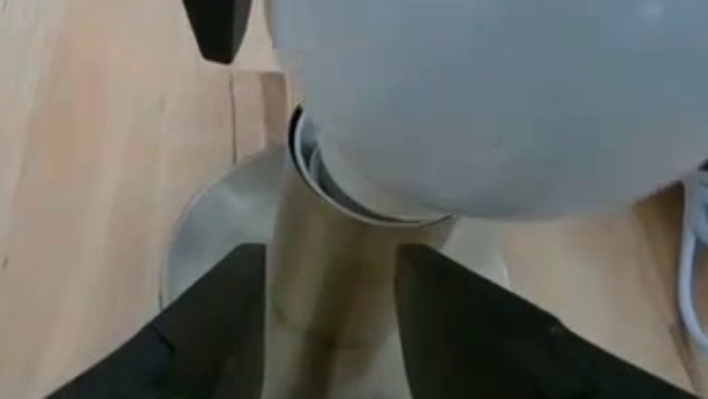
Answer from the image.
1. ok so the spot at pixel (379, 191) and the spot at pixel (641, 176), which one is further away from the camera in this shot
spot at pixel (379, 191)
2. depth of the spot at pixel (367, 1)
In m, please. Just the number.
0.069
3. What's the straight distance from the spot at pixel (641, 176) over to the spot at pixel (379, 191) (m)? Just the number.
0.035
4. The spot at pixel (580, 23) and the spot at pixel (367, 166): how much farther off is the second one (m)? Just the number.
0.023
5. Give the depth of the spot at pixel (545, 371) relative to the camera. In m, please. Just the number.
0.068
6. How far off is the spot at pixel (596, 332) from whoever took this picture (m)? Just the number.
0.210
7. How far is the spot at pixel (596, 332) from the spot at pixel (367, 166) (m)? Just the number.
0.148
